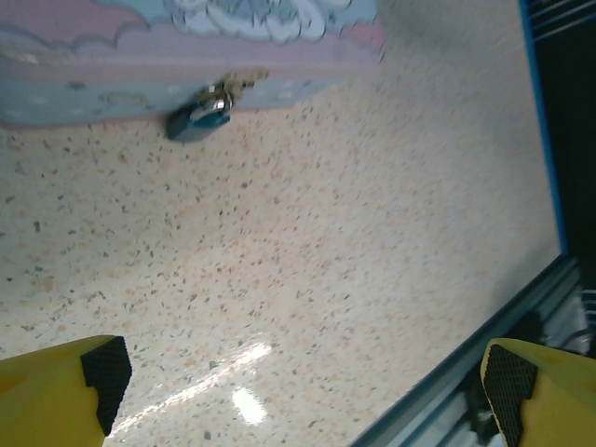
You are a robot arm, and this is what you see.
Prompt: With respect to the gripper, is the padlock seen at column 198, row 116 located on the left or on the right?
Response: Left

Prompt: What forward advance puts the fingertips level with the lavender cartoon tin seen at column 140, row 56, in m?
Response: 0.052 m

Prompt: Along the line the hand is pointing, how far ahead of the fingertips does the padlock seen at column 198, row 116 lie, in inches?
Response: 4.0 in

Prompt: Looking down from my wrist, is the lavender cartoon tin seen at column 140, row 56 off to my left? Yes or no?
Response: Yes

